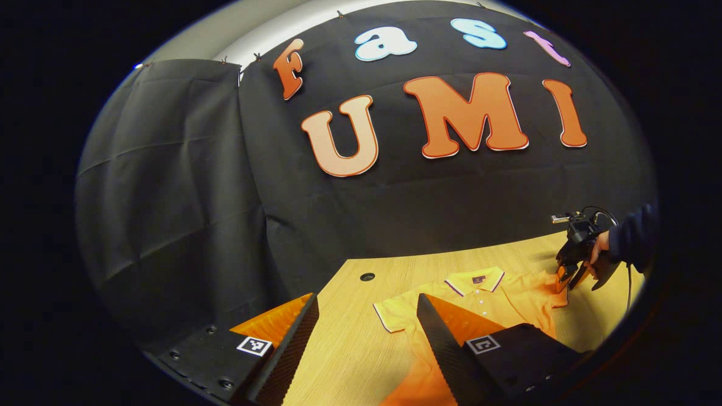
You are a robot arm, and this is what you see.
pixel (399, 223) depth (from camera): 70.2 centimetres.
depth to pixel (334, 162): 70.0 centimetres.
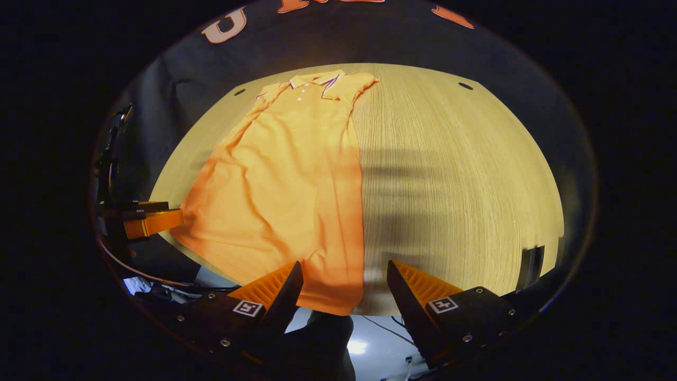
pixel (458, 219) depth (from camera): 16.2 centimetres.
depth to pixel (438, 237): 15.7 centimetres.
